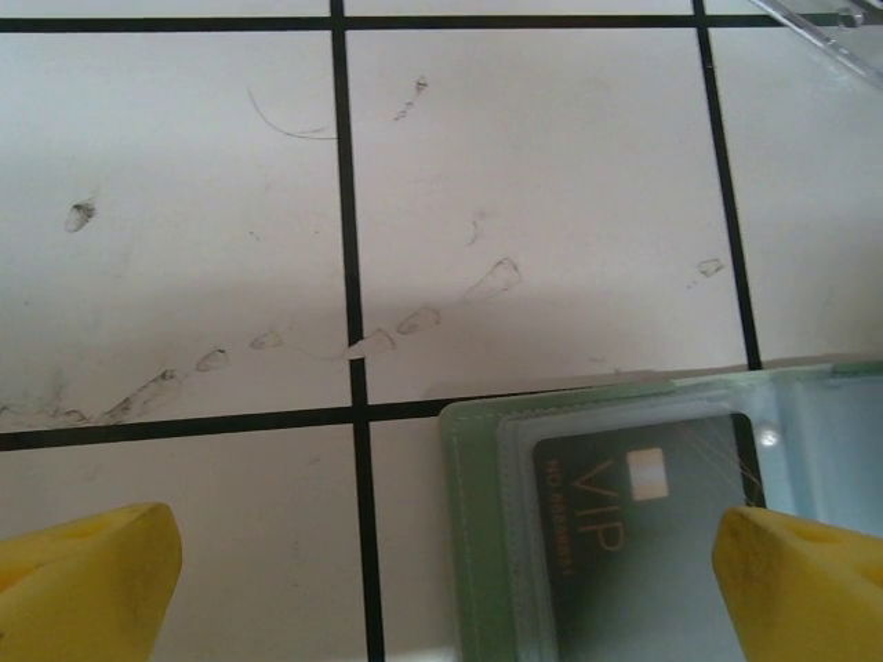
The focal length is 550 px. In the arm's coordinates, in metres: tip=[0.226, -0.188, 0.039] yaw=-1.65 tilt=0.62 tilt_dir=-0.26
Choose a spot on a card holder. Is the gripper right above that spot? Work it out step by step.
Card holder: at (476, 553)
Where the gripper would land: (428, 503)
Gap right in the image ≈ 0.011 m
Gap up in the image ≈ -0.010 m
Image right, in the arm's axes = (cos(yaw), sin(yaw)) = (cos(-1.65), sin(-1.65)) = (-0.079, -0.997)
Image up, in the arm's axes = (-sin(yaw), cos(yaw)) = (0.997, -0.079)
Move = gap right × image right + gap up × image up = 0.011 × (-0.079, -0.997) + (-0.010) × (0.997, -0.079) = (-0.011, -0.010) m
Target = tip + move = (0.226, -0.188) + (-0.011, -0.010) = (0.215, -0.198) m
Length of the move = √((-0.011)² + (-0.010)²) = 0.015 m
Lined up (within 0.02 m)? 0.015 < 0.02, so yes
